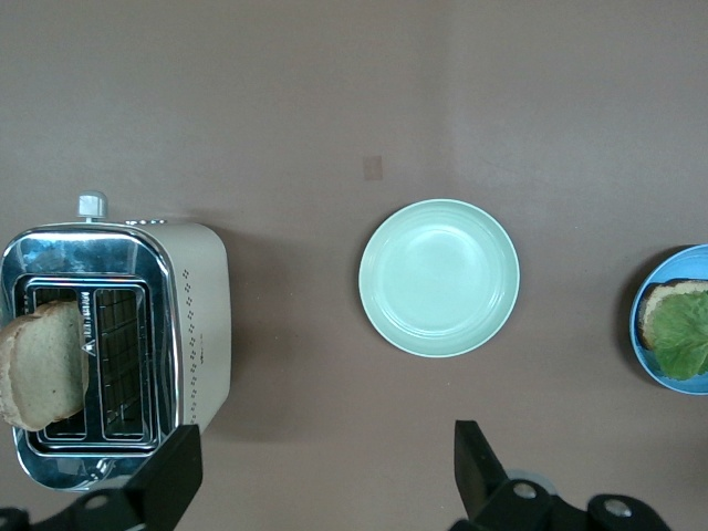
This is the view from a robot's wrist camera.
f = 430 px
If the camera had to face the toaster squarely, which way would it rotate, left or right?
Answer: left
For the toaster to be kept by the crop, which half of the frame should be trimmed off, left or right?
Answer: right
